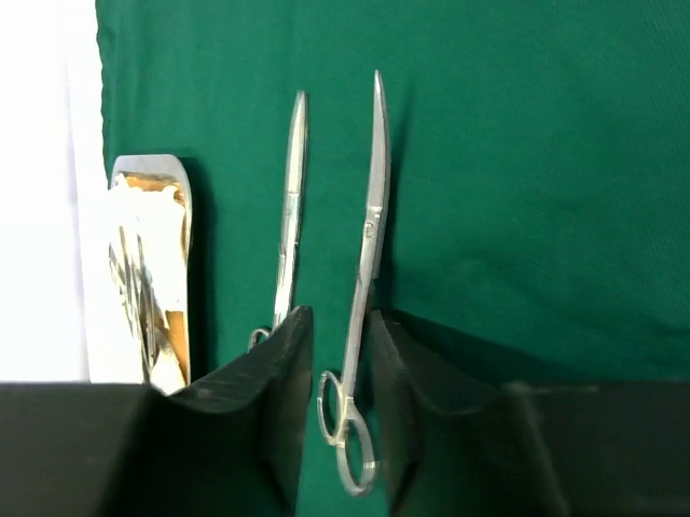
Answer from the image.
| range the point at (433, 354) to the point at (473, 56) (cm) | 7.9 |
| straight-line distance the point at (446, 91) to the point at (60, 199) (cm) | 62.8 |
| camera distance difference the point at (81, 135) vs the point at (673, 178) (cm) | 43.5 |
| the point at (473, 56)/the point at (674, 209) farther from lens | point at (473, 56) |
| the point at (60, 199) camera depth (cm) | 58.4 |
